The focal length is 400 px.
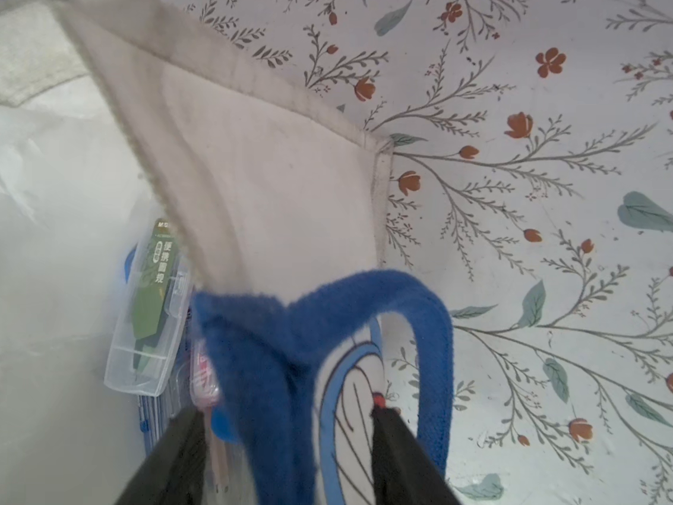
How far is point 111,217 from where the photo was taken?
0.238m

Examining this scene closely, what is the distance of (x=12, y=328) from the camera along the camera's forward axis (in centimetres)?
21.1

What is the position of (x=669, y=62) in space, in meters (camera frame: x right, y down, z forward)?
(0.187, -0.102, 0.241)

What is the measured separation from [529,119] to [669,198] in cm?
8.2

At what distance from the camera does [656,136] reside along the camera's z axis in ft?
0.801

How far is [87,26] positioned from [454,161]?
0.244 metres

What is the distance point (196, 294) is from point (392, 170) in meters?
0.244

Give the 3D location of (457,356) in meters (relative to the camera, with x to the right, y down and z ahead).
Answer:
(0.076, 0.061, 0.280)

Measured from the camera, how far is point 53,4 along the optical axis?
64mm

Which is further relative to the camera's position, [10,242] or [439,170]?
[439,170]

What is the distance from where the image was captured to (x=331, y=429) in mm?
132

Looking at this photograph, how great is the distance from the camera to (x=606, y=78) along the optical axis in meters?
0.250

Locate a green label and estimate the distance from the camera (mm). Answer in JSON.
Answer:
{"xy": [148, 314], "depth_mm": 240}

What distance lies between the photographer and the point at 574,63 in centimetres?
25.5

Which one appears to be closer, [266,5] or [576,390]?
[576,390]

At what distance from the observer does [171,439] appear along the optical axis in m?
0.082

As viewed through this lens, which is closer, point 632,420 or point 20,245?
point 20,245
